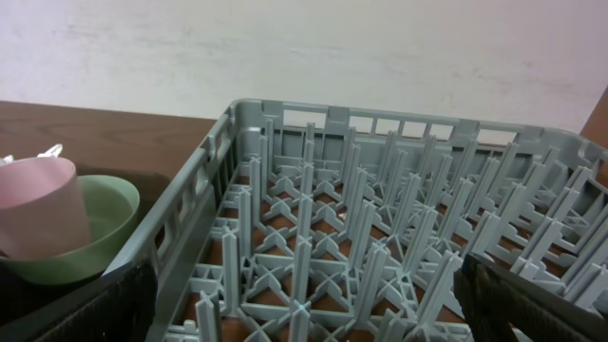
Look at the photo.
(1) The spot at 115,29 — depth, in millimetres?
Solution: approximately 546 millimetres
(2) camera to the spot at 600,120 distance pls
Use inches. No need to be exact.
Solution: approximately 22 inches
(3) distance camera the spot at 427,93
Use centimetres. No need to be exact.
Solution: approximately 57 centimetres
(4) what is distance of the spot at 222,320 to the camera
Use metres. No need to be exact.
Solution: approximately 0.25 metres
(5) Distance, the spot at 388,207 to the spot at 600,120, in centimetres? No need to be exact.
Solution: approximately 49 centimetres
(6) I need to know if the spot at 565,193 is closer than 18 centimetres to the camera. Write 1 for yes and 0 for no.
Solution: 0
